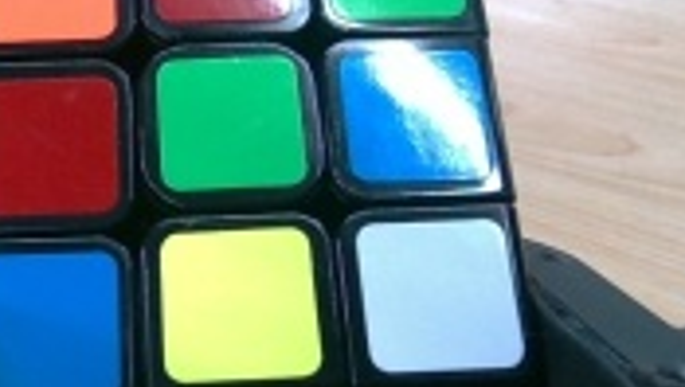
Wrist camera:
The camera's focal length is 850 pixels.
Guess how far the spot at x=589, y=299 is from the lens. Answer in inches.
3.4in.

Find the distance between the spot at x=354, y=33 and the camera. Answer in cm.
8.7cm.

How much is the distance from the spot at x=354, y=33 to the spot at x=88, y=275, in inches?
1.4in.

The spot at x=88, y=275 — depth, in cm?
7.8cm.

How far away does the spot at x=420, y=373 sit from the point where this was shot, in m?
0.078m.

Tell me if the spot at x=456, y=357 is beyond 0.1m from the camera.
No.

